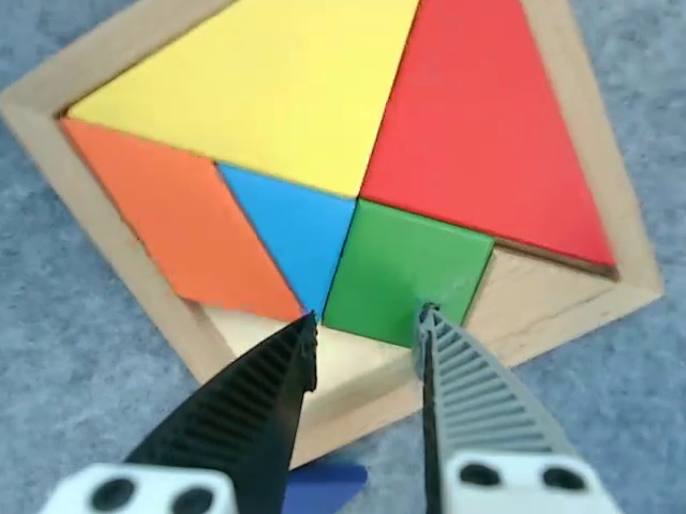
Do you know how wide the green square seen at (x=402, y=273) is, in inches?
Best guess: 1.4 inches.
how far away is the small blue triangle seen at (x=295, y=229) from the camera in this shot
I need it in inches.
Around 4.7 inches.
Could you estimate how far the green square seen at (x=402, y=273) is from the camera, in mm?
It's 122 millimetres away.
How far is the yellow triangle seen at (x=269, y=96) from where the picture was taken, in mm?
Around 108 millimetres.
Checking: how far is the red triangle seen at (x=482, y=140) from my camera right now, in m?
About 0.111 metres from the camera.
